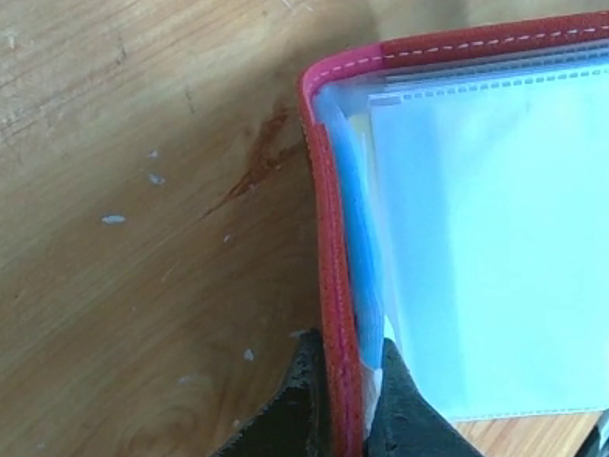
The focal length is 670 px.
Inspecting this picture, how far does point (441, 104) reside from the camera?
0.427ft

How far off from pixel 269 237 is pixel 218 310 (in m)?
0.020

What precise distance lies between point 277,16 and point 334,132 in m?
0.031

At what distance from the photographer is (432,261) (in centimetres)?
14.6

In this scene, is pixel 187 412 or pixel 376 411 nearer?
pixel 376 411

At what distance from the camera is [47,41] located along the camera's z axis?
0.114m

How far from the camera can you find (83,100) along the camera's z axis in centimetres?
11.9

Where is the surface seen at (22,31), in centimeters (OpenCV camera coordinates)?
(-4.4, -3.1, 11.2)

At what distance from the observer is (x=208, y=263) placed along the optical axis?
141mm

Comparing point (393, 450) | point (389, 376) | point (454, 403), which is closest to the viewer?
point (393, 450)

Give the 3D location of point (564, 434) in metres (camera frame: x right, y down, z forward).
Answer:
(0.110, 0.087, 0.270)

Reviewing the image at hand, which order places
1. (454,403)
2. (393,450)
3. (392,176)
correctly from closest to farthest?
(393,450)
(392,176)
(454,403)

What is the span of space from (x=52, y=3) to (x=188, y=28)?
25 millimetres

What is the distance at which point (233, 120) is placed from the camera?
140 millimetres

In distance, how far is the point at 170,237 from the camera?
0.134 metres

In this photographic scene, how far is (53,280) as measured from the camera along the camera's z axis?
12.1cm

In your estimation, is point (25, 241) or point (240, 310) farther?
point (240, 310)

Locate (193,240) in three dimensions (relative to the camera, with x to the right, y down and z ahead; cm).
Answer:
(-2.2, 0.3, 13.8)

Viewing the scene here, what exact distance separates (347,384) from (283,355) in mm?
65

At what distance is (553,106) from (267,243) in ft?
0.218

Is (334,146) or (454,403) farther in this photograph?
(454,403)

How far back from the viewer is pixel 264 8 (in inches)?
5.52
